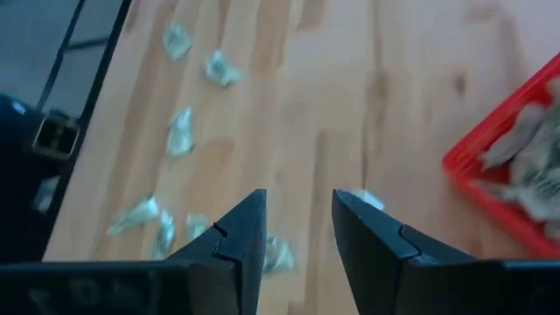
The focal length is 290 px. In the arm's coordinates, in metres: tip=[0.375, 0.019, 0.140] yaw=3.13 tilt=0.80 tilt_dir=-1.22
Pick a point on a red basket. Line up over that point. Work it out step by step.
Red basket: at (516, 222)
Going straight down, the gripper lands at: (352, 239)
Offset right in the picture ≈ 0.100 m
Offset up in the picture ≈ 0.002 m
Picture right, in the arm's axes = (cos(yaw), sin(yaw)) = (cos(3.13), sin(3.13)) = (-1.000, 0.012)
Picture up, in the arm's axes = (-sin(yaw), cos(yaw)) = (-0.012, -1.000)
Move = offset right * picture right + offset up * picture up = 0.100 * (-1.000, 0.012) + 0.002 * (-0.012, -1.000) = (-0.100, -0.001) m
Goal = tip + move = (0.375, 0.019) + (-0.100, -0.001) = (0.275, 0.018) m
Distance to move = sqrt((-0.100)^2 + (-0.001)^2) = 0.100 m
Lined up before the move (within 0.02 m)? 0.100 >= 0.02, so no
